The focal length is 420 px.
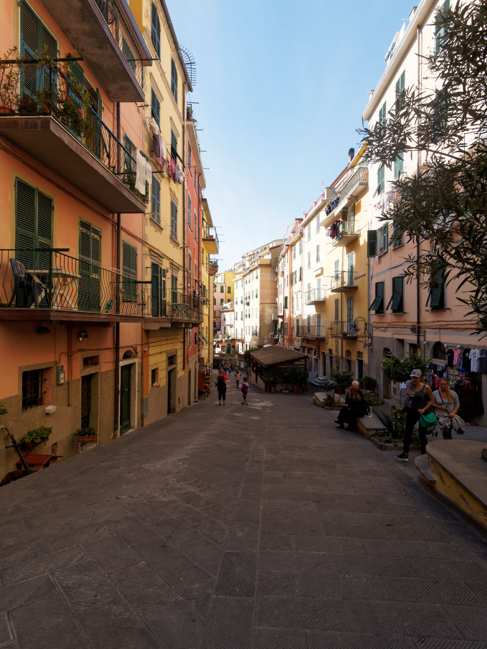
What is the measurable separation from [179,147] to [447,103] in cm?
1625

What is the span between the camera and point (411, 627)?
2900mm

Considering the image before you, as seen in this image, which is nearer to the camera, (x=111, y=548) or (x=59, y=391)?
(x=111, y=548)

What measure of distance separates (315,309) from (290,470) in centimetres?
3056

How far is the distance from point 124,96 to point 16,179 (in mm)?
5255

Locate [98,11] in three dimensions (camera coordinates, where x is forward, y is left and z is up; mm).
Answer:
(7824, 2736, 5897)

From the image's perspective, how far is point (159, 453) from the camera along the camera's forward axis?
8.38 metres

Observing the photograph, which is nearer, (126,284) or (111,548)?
(111,548)

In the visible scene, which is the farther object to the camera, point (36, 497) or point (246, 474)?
point (246, 474)

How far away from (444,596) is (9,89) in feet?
27.7

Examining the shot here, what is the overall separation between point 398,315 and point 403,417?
406 inches

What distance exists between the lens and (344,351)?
2841cm

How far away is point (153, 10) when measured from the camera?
14523 millimetres

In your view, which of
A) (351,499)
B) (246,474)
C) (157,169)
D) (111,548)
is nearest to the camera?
(111,548)

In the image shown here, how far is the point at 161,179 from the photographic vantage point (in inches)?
627

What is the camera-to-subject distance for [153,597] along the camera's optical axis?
321 centimetres

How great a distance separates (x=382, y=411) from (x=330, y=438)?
347 centimetres

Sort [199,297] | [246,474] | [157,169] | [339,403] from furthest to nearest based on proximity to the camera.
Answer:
1. [199,297]
2. [339,403]
3. [157,169]
4. [246,474]

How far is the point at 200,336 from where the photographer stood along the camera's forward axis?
89.1 feet

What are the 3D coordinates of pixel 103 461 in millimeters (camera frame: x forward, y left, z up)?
(7859, 2652, -2595)

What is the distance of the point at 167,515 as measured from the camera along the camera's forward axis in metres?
4.71

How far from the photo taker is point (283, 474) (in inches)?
267

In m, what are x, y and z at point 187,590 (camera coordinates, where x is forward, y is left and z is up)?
(3.32, 0.44, -2.13)
